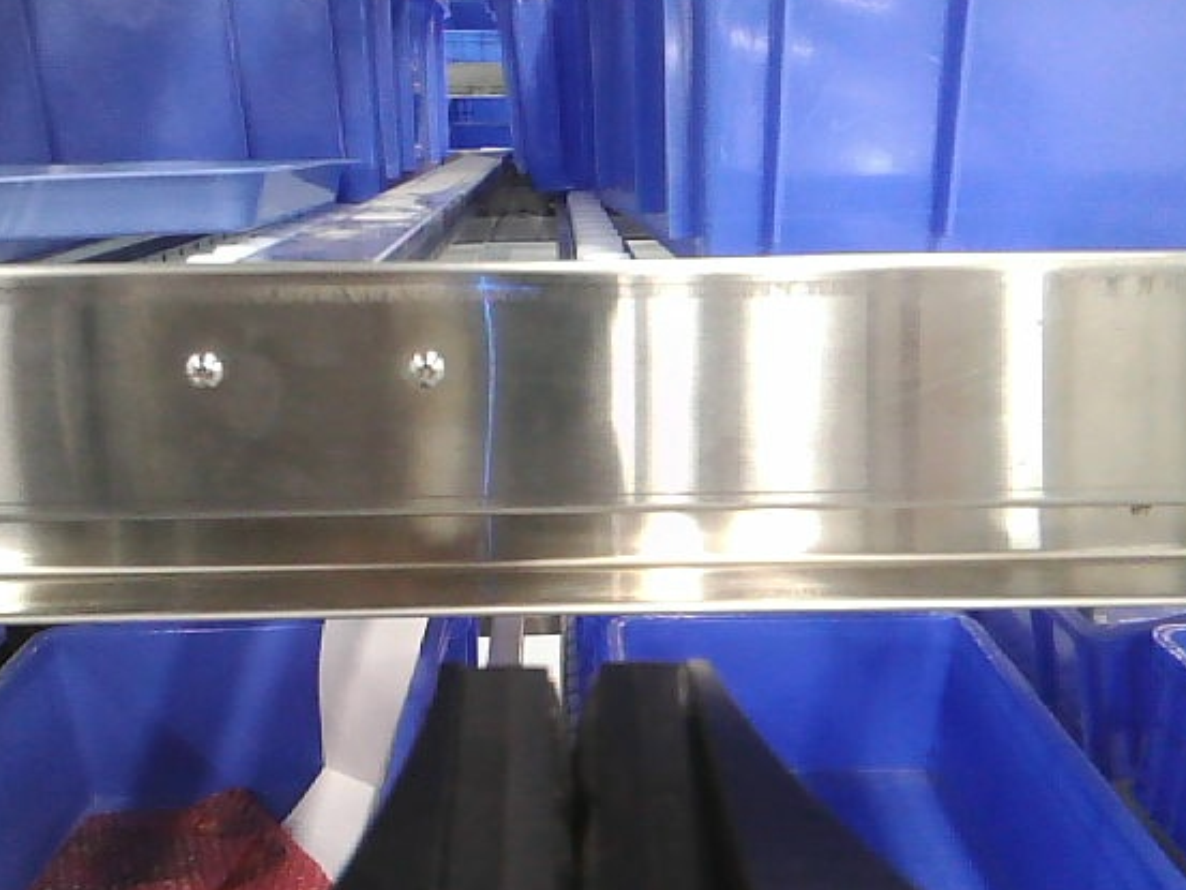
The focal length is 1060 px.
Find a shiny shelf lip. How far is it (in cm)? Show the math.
Location: (567, 427)
Edges: (563, 268), (568, 603)
Apparent size = sqrt((568 - 563)^2 + (603 - 268)^2) = 335 px
Actual size ≈ 9.2 cm
Depth = focal length * actual size / apparent size = 1060 * 9.2 / 335 = 29.1 cm
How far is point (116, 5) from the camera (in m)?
0.72
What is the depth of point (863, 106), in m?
0.33
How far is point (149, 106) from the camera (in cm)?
73.2
